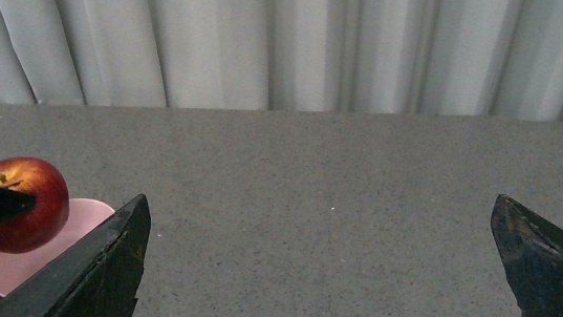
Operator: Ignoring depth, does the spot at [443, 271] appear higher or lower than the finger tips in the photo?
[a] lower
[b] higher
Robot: a
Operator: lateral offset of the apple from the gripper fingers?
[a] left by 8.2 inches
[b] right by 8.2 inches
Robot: a
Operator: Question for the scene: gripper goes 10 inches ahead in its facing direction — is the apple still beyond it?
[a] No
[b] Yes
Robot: a
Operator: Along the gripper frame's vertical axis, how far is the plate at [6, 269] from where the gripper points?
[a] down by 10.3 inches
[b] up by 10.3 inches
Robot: a
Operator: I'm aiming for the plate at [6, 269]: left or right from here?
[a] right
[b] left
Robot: b
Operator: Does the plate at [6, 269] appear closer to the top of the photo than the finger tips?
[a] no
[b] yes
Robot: a
